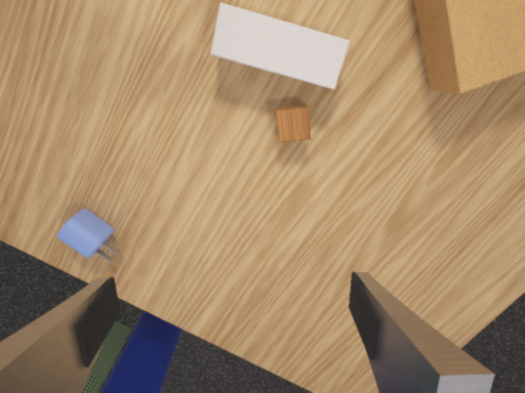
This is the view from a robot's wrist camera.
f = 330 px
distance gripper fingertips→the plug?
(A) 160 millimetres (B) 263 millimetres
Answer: B
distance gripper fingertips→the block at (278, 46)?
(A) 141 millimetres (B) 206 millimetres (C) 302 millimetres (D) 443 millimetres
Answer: B
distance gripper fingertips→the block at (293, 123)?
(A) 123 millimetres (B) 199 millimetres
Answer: B
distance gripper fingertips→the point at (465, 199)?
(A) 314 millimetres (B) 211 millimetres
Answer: A
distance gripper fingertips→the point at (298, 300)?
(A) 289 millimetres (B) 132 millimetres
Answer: A
